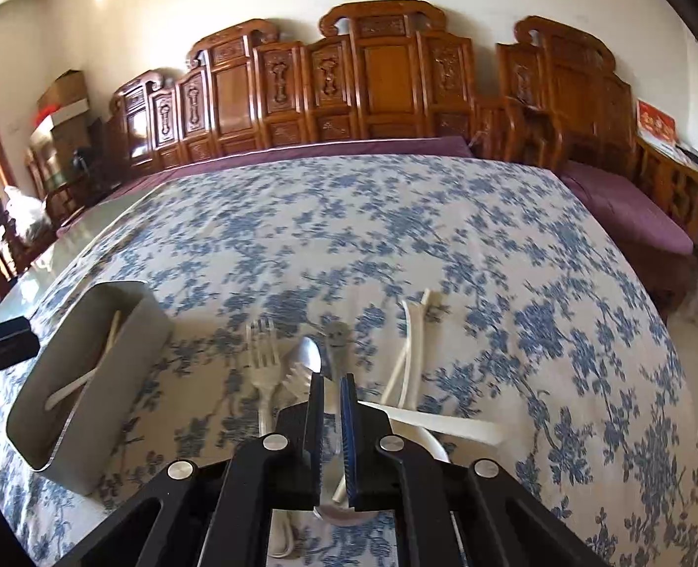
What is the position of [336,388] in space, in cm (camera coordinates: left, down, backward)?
(0.8, 7.3, -20.3)

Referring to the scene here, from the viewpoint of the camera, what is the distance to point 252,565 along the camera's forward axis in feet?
0.119

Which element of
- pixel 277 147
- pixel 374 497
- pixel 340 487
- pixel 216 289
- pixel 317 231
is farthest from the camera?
pixel 277 147

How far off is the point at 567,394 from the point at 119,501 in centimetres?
35.1

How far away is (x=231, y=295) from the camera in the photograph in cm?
29.9

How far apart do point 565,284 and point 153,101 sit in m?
1.926

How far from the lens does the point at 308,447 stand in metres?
0.077

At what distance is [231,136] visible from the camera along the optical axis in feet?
4.133

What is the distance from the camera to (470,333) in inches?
9.20

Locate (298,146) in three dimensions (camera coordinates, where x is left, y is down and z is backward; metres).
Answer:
(0.206, -0.587, -1.189)

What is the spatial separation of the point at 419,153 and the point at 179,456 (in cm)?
101.5

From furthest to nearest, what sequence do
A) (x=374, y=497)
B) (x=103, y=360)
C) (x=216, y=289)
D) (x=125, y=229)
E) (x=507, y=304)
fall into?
(x=125, y=229) → (x=216, y=289) → (x=507, y=304) → (x=103, y=360) → (x=374, y=497)

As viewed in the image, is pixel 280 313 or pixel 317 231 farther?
pixel 317 231

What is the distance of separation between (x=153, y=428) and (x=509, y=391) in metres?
0.275

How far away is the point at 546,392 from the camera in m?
0.181

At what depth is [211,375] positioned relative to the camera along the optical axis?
0.733ft

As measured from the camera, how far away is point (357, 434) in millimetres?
84

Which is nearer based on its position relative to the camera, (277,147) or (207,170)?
(207,170)

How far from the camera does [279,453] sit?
0.071 m

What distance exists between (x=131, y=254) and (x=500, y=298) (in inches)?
20.59

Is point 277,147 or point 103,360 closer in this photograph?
point 103,360

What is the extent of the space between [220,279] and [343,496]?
26.5 centimetres

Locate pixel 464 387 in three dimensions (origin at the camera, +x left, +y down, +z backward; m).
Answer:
(-0.084, 0.073, -0.197)
